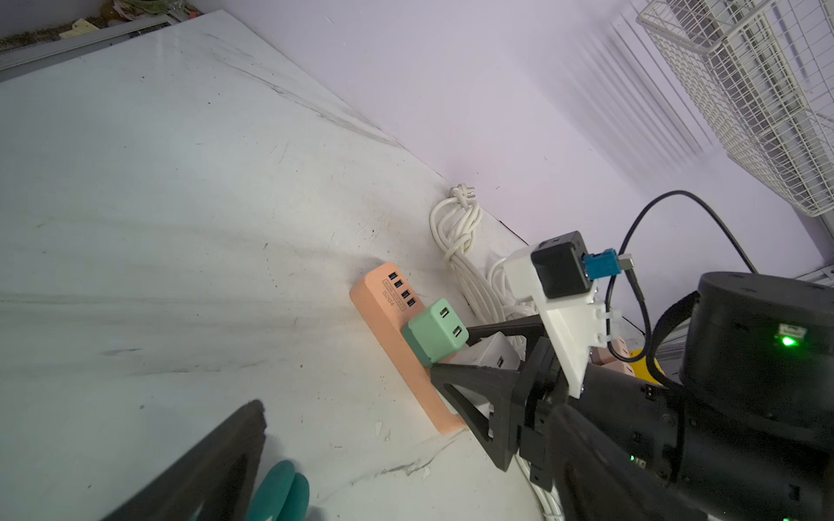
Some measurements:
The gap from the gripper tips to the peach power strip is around 18.6 centimeters.
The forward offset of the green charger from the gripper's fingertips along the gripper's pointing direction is 12.7 centimeters.
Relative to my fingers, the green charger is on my right.
